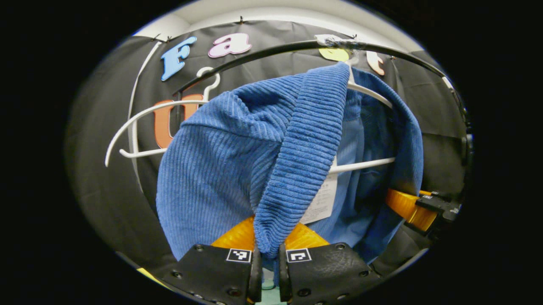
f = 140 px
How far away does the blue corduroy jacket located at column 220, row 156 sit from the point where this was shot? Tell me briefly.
I'd say 8.8 cm.

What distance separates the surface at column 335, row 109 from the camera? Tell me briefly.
7.3 cm from the camera.

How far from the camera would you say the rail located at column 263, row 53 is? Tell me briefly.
I'd estimate 13.7 cm.

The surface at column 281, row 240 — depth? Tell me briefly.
7.7 cm from the camera.

